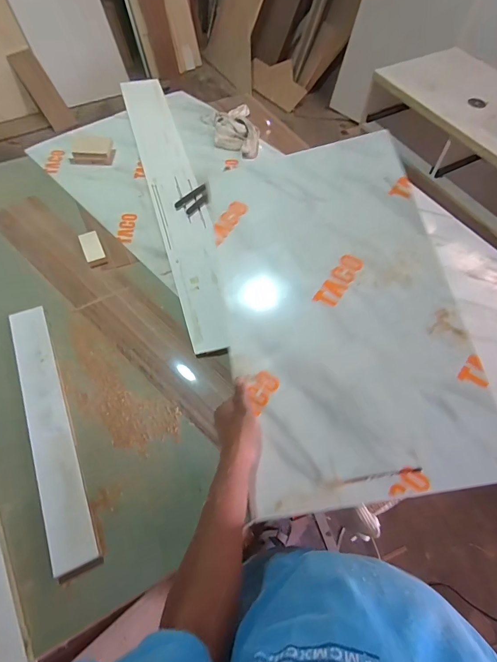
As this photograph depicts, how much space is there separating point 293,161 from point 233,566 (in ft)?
2.598

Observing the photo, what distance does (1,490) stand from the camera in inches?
24.52

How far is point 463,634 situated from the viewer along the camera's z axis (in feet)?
0.970

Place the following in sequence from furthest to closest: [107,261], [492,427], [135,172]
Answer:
[135,172] → [107,261] → [492,427]

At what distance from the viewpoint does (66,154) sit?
1.200 m

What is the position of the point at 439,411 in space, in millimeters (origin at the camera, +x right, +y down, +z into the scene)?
(296, 126, 497)

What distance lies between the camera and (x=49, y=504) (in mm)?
594

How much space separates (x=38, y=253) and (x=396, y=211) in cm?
88.2

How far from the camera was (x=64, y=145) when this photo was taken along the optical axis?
1224mm

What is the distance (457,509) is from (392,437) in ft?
4.034

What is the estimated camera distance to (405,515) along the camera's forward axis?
1314mm

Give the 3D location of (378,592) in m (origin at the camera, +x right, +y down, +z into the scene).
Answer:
(0.126, 0.253, 0.297)

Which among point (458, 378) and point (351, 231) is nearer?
point (458, 378)

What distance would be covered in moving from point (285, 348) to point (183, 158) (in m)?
0.871

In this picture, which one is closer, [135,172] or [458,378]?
[458,378]

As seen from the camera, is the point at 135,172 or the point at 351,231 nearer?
the point at 351,231

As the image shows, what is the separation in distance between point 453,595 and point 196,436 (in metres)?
1.250

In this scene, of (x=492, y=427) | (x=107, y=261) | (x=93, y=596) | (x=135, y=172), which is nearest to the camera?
(x=492, y=427)

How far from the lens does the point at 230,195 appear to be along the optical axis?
80.8 centimetres

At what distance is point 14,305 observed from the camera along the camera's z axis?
2.788 ft

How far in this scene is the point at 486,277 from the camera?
668 millimetres

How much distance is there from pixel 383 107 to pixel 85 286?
174.7 cm

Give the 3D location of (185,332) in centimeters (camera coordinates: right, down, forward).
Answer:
(-14.2, 0.9, 80.0)
